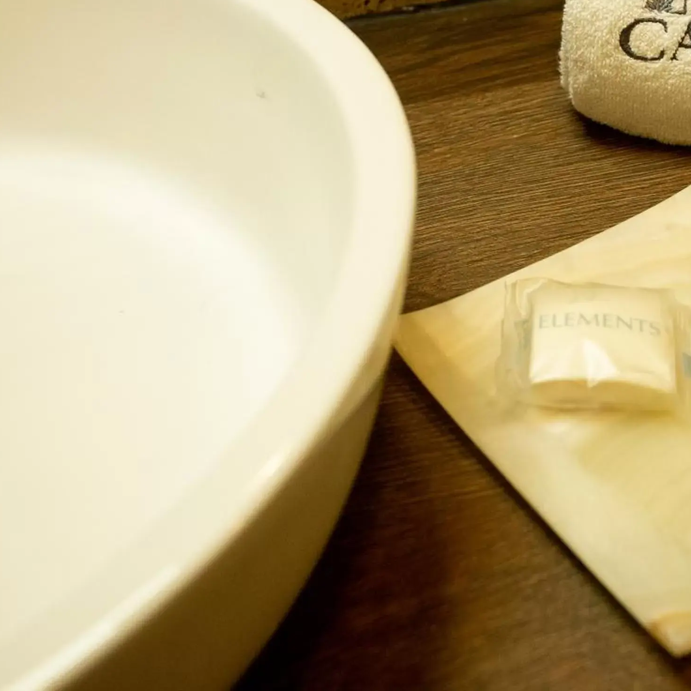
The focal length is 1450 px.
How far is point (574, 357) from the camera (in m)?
0.468
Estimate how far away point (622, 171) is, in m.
0.583
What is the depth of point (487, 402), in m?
0.479
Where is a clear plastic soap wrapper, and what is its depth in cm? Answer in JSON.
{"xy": [594, 346], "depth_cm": 47.0}
